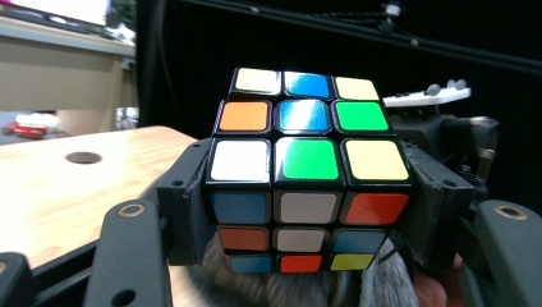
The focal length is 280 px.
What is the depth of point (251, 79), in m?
0.10
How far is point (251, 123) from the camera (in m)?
0.09
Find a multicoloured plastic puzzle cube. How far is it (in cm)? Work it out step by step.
Pixel: (309, 178)
Edges: (206, 167), (412, 183)
Size in pixels = √((412 - 206)² + (183 - 167)²) = 207 px
Physical size ≈ 5.8 cm
Distance = focal length × physical size / size in pixels = 280 × 5.8 / 207 = 7.8 cm
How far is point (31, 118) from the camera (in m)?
1.88
